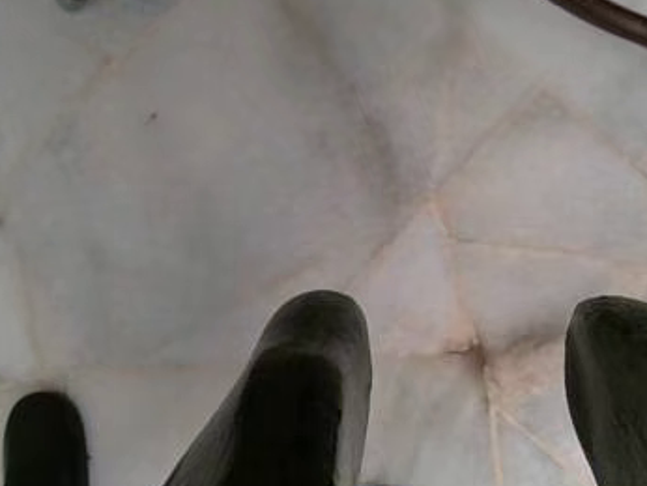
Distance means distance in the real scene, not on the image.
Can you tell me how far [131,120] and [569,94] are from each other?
40.1cm

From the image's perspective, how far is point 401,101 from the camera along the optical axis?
26.93 inches

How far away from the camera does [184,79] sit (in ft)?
2.32

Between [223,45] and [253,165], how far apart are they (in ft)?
0.39

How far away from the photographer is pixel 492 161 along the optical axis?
26.27 inches

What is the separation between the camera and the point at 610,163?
65.8 centimetres

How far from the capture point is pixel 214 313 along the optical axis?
666 millimetres

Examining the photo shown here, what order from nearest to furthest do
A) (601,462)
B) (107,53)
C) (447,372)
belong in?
(601,462) < (447,372) < (107,53)

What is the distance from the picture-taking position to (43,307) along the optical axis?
68.3 cm

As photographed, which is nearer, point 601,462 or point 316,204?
point 601,462

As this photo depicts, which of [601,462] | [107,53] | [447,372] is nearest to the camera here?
[601,462]

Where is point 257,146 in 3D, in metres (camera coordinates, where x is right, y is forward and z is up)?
(-0.059, 0.688, 0.087)

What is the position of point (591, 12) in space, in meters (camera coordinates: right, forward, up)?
(0.195, 0.540, 0.168)

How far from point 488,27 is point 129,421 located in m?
0.48

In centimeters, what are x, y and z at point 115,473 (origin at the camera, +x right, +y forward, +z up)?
(-18.0, 65.0, -20.0)

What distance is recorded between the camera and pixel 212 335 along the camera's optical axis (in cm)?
66.3

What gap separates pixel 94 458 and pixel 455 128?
432mm

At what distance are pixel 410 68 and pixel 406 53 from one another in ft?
0.05

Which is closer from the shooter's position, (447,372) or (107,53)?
(447,372)

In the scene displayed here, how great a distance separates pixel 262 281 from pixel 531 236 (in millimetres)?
240

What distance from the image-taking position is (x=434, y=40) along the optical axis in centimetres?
69.1

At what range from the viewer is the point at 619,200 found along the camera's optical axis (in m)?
0.65

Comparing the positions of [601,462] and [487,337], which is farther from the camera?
[487,337]
